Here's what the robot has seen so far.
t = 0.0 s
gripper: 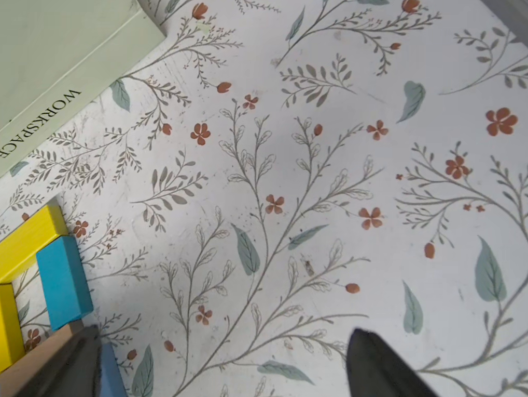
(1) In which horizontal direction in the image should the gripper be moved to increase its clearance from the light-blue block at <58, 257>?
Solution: right
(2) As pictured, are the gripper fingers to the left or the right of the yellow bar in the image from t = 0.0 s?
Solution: right
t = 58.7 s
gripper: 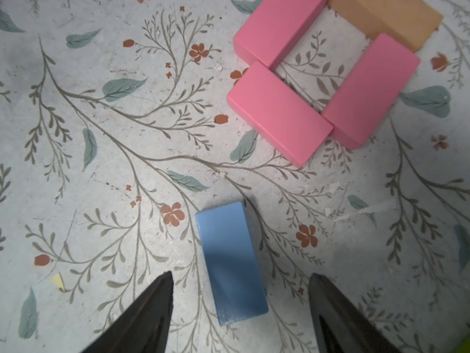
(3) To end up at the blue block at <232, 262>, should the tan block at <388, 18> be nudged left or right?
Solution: left
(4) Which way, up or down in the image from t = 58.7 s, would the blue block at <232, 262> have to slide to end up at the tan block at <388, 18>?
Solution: up
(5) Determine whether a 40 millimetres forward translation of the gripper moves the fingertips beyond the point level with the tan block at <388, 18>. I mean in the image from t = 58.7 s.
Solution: no
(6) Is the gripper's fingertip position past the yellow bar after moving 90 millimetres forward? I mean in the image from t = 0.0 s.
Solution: no
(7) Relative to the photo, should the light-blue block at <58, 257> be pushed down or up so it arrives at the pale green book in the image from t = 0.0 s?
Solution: up
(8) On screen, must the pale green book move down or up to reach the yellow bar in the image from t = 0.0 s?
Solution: down
